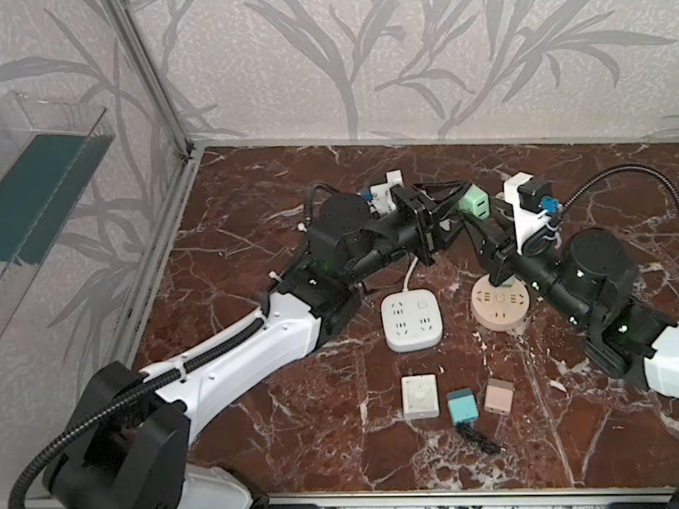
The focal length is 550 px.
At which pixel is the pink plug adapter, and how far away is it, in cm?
(499, 397), 86.2 cm
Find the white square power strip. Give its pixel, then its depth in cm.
(412, 319), 93.5 cm
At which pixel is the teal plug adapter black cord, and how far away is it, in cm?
(462, 403), 85.2 cm
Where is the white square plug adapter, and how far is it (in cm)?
(420, 394), 85.3 cm
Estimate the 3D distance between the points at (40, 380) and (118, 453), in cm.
49.3
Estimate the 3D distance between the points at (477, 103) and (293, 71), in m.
0.40
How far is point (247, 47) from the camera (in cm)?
108.9
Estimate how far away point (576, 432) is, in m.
0.84
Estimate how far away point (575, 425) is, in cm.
85.5
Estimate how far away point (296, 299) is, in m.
0.60
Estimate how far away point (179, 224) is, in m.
1.10
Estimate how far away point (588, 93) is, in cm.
119.4
